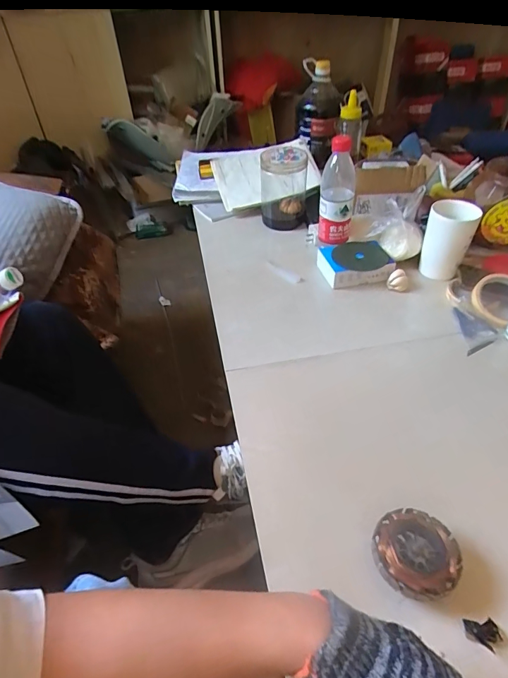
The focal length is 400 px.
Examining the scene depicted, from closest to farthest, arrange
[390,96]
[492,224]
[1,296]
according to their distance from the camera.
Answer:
1. [1,296]
2. [492,224]
3. [390,96]

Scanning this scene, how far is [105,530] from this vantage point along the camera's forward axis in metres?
0.733

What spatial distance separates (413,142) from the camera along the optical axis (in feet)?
3.106

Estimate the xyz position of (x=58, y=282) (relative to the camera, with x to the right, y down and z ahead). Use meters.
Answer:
(-0.408, -0.117, 0.842)

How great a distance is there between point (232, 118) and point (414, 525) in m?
1.585

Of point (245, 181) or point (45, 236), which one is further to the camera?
point (245, 181)

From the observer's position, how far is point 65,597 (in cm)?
28.3

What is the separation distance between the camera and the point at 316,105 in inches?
37.85

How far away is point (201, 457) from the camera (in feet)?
2.070

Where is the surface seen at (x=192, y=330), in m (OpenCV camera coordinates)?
(-0.183, -0.024, 1.204)

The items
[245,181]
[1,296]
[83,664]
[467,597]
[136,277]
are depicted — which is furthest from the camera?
[136,277]

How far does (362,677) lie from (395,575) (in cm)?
14.3

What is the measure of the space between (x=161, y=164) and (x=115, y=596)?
1.493 m

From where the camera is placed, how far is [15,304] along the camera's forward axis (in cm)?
65.7

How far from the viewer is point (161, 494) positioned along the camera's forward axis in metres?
0.589

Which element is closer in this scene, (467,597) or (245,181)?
(467,597)

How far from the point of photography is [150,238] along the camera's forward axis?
161.4 cm

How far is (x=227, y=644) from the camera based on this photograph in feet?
0.800

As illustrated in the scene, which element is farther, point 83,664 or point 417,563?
point 417,563

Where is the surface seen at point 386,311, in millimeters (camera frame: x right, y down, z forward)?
(225, -46, 680)

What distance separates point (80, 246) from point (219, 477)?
622mm

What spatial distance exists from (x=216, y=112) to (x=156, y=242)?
52.8 centimetres

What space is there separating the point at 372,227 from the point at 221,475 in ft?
1.669
